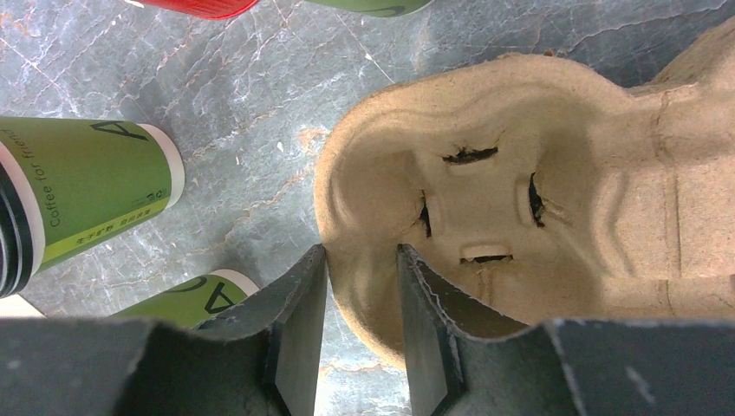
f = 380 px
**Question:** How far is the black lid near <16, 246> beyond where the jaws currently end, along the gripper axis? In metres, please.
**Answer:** 0.005 metres

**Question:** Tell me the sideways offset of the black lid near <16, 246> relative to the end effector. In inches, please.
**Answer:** left by 5.7 inches

